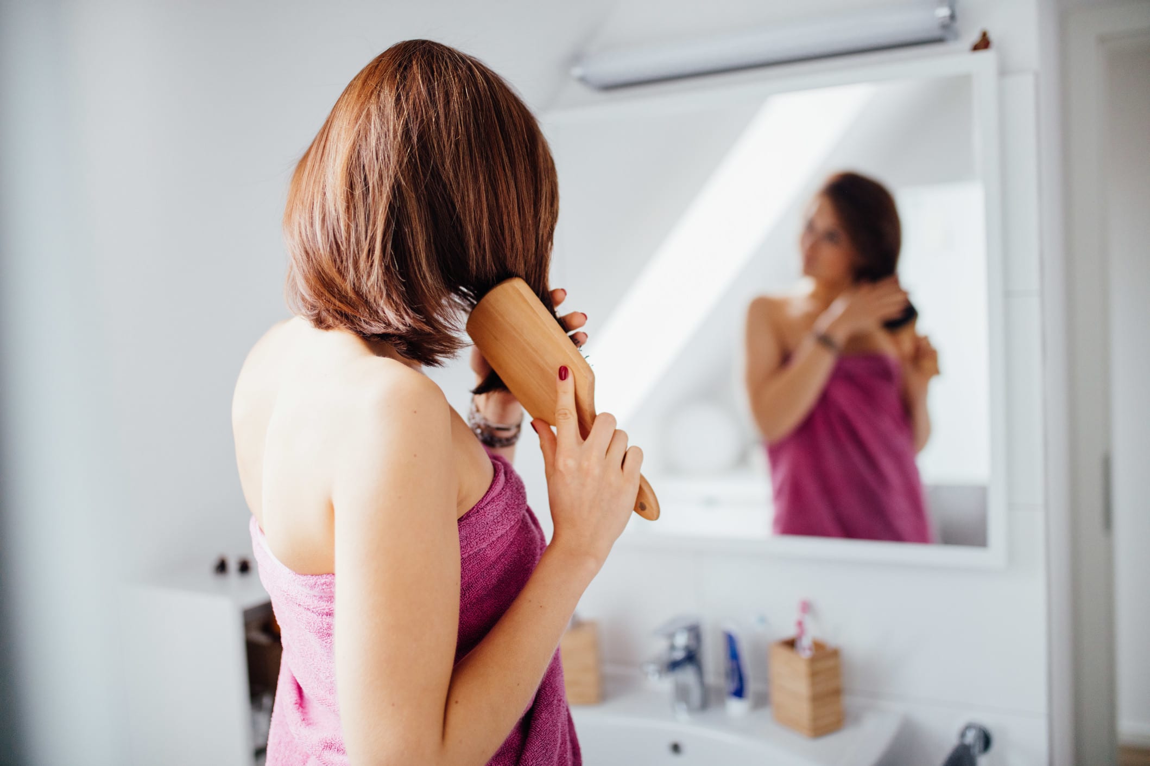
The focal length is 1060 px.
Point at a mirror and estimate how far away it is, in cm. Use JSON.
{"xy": [796, 302], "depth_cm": 133.8}
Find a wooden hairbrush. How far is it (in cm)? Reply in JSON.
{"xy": [538, 362], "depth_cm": 85.2}
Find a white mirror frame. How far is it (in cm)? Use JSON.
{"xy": [996, 287], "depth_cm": 124.6}
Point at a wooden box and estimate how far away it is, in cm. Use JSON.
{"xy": [806, 688], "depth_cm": 130.2}
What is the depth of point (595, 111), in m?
1.455
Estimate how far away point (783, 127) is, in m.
1.339
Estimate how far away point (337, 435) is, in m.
0.727
